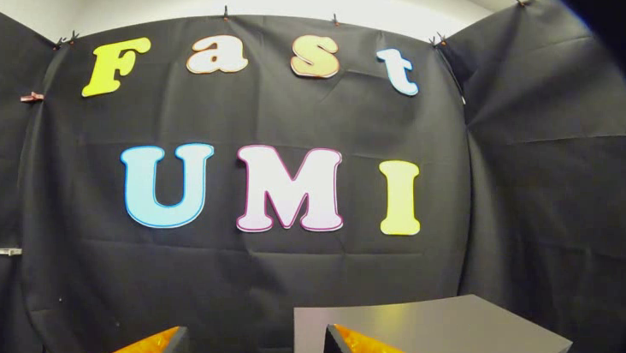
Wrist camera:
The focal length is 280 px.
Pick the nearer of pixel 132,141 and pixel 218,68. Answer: Pixel 132,141.
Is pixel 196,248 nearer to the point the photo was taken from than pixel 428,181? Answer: Yes.
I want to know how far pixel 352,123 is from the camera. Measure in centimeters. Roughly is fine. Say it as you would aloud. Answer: One hundred two centimetres.
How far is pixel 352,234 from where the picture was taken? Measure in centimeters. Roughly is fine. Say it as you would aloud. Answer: Ninety-two centimetres.
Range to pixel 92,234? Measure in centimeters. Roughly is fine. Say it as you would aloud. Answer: Seventy-two centimetres.
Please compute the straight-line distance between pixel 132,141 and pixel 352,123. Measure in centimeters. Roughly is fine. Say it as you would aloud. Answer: Seventy-nine centimetres.
